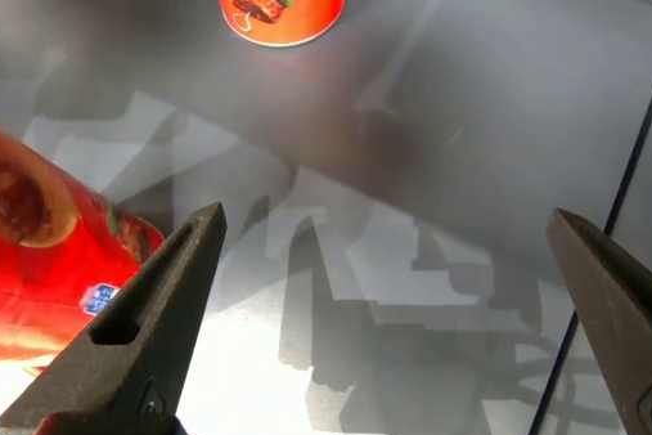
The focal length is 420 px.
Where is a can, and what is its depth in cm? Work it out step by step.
Location: (277, 23)
Opposite edges: (228, 23), (332, 23)
Size in pixels = 332 − 228 = 104 px
True size ≈ 5.7 cm
Depth = focal length × true size ÷ size in pixels = 420 × 5.7 ÷ 104 = 23.0 cm
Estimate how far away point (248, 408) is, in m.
0.174
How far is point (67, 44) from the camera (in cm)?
23.0
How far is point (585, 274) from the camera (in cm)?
10.0
